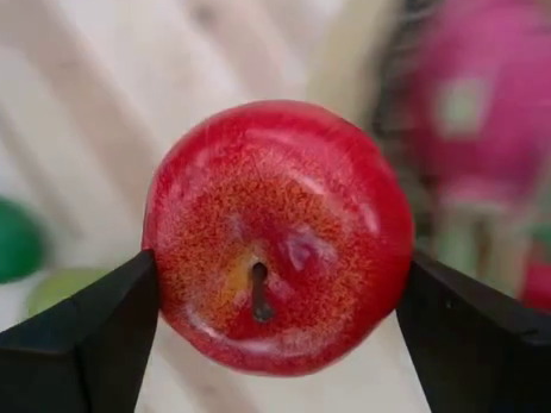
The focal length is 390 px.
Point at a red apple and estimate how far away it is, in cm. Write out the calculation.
Location: (277, 233)
Edges: (241, 105), (316, 370)
Span in the image = √((316 - 241)² + (370 - 105)²) = 275 px
Real span ≈ 6.7 cm
Distance from the camera = focal length × real span / span in the image = 390 × 6.7 / 275 = 9.5 cm
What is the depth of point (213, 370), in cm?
30.5
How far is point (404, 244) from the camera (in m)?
0.09
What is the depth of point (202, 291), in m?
0.10
